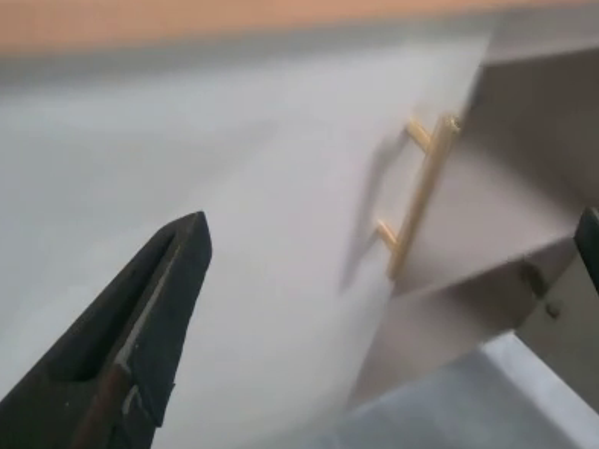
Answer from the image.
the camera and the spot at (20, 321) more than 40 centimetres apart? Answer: No.
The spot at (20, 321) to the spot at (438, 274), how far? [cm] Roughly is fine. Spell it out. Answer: Forty centimetres.
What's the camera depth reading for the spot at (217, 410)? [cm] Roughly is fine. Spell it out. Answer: Forty-nine centimetres.
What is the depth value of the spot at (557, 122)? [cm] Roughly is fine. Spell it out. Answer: Sixty-five centimetres.
